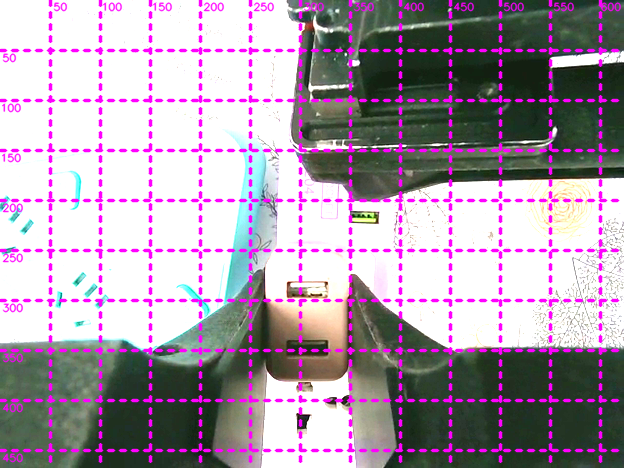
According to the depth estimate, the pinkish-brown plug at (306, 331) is eleven centimetres from the camera.
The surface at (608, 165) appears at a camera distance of seven centimetres.
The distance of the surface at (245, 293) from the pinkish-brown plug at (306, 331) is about two centimetres.
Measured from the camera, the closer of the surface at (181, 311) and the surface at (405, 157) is the surface at (405, 157).
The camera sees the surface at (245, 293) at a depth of twelve centimetres.
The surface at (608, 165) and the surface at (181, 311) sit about fourteen centimetres from each other.
